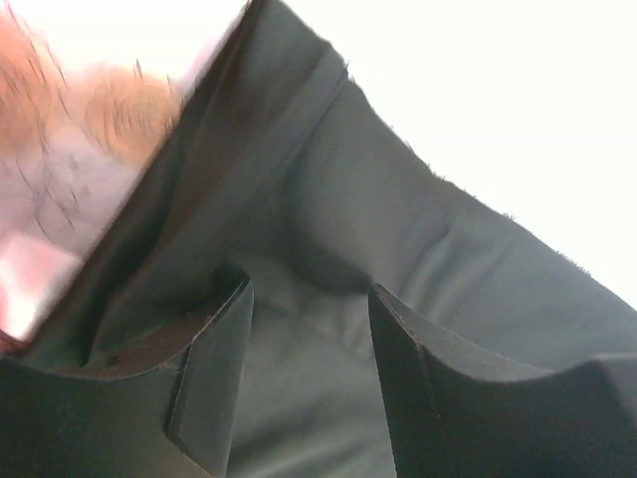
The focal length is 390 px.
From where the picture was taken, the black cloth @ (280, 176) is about 13.5 centimeters away.
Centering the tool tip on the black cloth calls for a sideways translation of 0.9 centimeters left.
